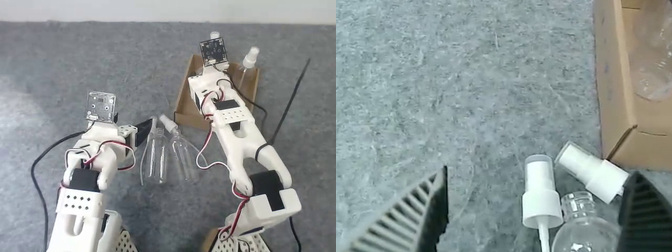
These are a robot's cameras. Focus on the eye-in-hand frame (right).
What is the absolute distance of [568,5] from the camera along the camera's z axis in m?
0.324

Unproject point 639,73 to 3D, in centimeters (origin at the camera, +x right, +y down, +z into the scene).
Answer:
(10.5, -4.1, 28.8)

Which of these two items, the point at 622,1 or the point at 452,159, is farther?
the point at 622,1

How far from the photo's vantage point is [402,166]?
0.242 metres

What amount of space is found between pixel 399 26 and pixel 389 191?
0.146m

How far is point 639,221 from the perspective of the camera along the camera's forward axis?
0.105m

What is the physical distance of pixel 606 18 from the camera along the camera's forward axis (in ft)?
0.881

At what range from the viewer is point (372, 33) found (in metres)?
0.301

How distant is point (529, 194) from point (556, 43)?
0.138 metres

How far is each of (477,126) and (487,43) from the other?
7.9cm

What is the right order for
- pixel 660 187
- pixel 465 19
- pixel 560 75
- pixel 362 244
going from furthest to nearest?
pixel 465 19 > pixel 560 75 > pixel 660 187 > pixel 362 244

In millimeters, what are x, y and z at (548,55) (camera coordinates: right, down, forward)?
(36, -56, 294)

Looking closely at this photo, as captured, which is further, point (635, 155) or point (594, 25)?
point (594, 25)

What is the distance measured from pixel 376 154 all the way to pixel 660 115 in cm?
20.1

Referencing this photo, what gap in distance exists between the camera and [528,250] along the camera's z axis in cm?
21.9

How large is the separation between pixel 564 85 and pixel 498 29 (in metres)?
0.076

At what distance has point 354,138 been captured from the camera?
25.2 cm

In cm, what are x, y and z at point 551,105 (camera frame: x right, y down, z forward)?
(3.5, -1.5, 27.0)

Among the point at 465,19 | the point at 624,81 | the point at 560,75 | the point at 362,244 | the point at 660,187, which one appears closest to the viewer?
the point at 362,244

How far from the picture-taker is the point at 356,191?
0.764 ft

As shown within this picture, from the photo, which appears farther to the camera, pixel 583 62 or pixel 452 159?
pixel 583 62

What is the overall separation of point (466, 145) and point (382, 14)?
148mm

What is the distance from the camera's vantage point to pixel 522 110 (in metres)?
0.267
